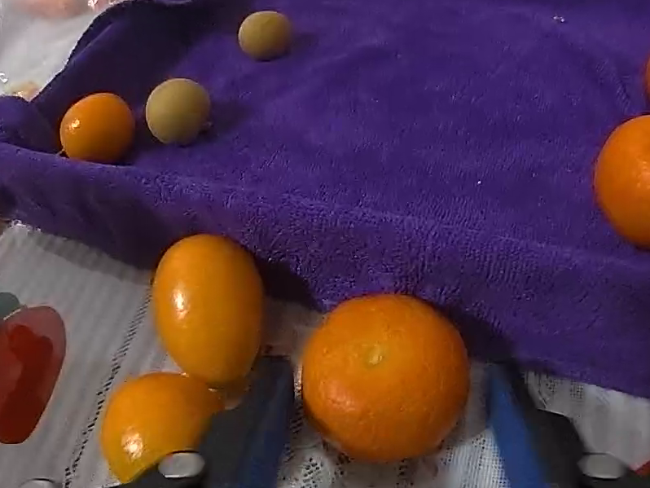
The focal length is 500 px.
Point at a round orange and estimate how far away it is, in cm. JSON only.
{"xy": [386, 377], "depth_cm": 10.2}
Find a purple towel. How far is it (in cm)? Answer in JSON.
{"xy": [447, 112], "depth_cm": 19.0}
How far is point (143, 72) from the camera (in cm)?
21.9
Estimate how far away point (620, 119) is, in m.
0.18
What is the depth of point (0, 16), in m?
0.21
